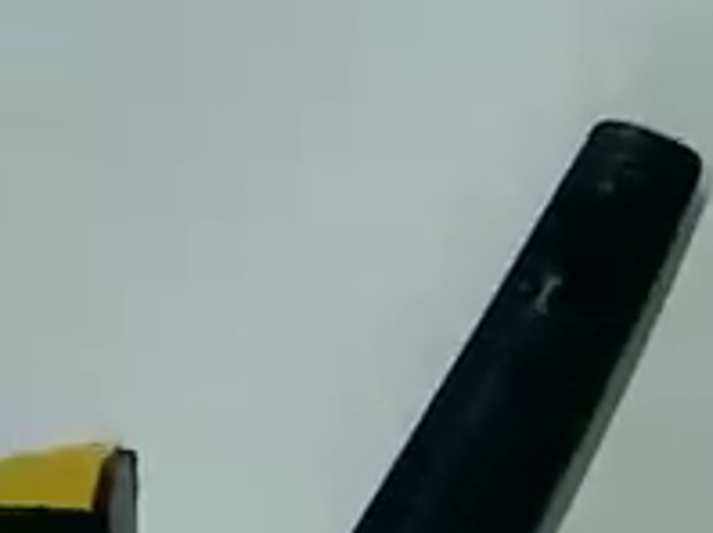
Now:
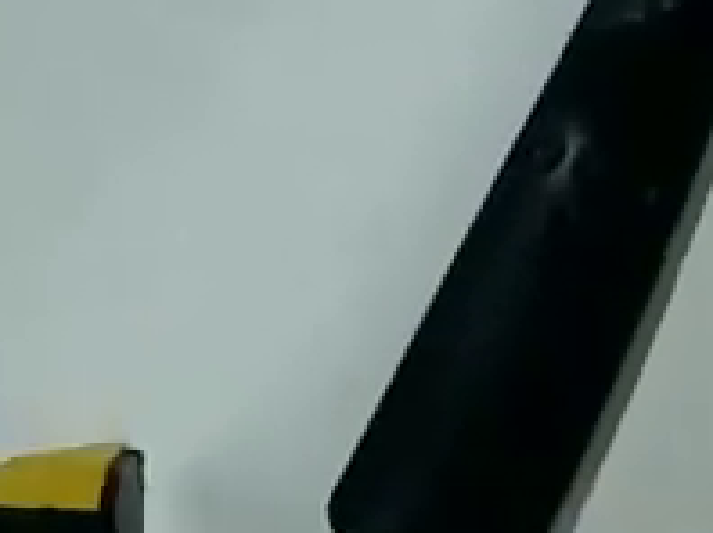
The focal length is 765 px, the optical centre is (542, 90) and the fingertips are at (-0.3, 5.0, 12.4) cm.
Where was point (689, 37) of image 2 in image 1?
[645, 203]
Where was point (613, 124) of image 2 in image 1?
[580, 271]
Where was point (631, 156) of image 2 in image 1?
[592, 298]
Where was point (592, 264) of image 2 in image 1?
[561, 370]
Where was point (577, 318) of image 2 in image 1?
[549, 408]
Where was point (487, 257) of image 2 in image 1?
[481, 359]
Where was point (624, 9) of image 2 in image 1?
[596, 179]
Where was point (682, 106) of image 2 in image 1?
[635, 259]
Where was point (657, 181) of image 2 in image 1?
[614, 311]
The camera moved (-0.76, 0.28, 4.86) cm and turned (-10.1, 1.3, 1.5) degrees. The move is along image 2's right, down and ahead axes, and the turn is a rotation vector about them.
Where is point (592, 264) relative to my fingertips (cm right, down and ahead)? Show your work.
In image 1: (561, 370)
Lens distortion: small
With the camera's turn undone = (561, 370) rotated by (10.1, -1.3, -1.5) degrees = (548, 225)
Shift in x = 548 − 592 = -44 px
Pixels from centre = 548 − 542 = 6 px
Depth = (focal length × move right − pixels from centre × move ahead) / shift = (765 × (-0.76) − 6 × 4.86) / (-44) = (-581.4 − 29.16) / (-44) = -610.56 / (-44) = 13.9 cm
Right of the camera = (x − centre x) × depth / focal length = (592 − 542) × 13.9 / 765 = 0.9 cm
Down from the camera = (y − centre y) × depth / focal length = (264 − 90) × 13.9 / 765 = 3.2 cm
From the fingertips = (right, down, depth) − fingertips = (0.9, 3.2, 13.9) − (-0.3, 5.0, 12.4) = (1.2, -1.8, 1.5) cm
Between the fingers? no
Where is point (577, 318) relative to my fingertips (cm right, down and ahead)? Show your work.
In image 1: (549, 408)
Lens distortion: too large to triangulate
Depth by eye ≈ 13.9 cm
Right of the camera ≈ 0.7 cm
Down from the camera ≈ 4.3 cm
From the fingertips = (right, down, depth) − fingertips = (0.7, 4.3, 13.9) − (-0.3, 5.0, 12.4) = (1.0, -0.7, 1.5) cm
Between the fingers? maybe
